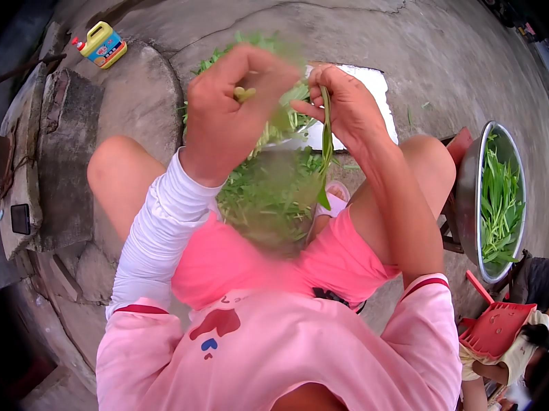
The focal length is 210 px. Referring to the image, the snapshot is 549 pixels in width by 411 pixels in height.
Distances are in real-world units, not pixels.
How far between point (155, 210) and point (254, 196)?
1.387 feet

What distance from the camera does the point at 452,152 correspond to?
1.177 ft

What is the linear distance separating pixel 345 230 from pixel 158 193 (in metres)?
0.292

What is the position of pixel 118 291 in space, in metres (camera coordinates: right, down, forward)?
(-0.188, 0.103, 0.186)

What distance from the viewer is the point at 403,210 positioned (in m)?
0.213

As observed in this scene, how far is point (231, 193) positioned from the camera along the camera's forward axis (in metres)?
0.603

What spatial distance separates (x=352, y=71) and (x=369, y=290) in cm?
67.5

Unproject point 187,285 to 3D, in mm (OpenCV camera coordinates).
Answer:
(-156, 144, 334)

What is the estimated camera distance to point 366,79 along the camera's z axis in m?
0.582

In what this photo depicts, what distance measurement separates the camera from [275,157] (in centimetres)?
61.2

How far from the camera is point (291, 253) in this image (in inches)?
25.02

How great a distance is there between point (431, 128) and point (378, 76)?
297mm

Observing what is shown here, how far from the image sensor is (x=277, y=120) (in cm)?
48.3

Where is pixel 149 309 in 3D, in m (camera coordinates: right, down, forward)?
(-0.136, 0.114, 0.180)

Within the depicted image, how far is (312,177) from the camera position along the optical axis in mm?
627

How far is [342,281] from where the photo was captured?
0.361 meters
